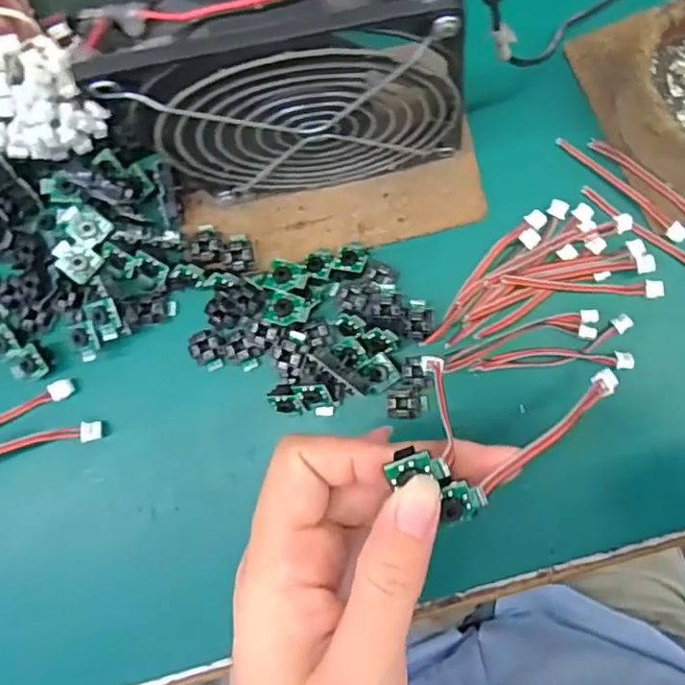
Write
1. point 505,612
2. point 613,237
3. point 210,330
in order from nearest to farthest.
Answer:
point 613,237, point 210,330, point 505,612

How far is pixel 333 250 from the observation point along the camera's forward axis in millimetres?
298

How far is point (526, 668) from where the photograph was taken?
14.81 inches

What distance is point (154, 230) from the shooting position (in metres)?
0.308

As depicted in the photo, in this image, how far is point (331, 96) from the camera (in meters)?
0.223

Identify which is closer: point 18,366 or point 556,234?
point 556,234

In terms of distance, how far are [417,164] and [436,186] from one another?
0.014 metres

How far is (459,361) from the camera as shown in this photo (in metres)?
0.282

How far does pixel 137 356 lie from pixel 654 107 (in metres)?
0.259

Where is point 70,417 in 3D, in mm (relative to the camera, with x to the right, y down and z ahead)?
(-119, 32, 317)

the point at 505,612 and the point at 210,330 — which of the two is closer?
the point at 210,330

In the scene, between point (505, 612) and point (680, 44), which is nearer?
point (680, 44)

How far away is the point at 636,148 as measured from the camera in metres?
0.275

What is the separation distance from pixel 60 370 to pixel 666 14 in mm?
320

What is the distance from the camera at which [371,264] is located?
0.962ft

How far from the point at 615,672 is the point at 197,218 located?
14.25 inches

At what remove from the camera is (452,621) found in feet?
1.353

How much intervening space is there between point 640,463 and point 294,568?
181 mm

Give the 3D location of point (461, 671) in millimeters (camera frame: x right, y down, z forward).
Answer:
(73, 191, 374)

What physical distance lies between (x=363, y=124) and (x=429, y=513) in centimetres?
18.0

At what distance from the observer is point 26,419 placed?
1.037ft

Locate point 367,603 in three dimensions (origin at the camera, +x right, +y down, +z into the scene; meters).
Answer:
(0.009, 0.071, 0.179)

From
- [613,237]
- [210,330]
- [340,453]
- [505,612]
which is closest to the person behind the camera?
[340,453]
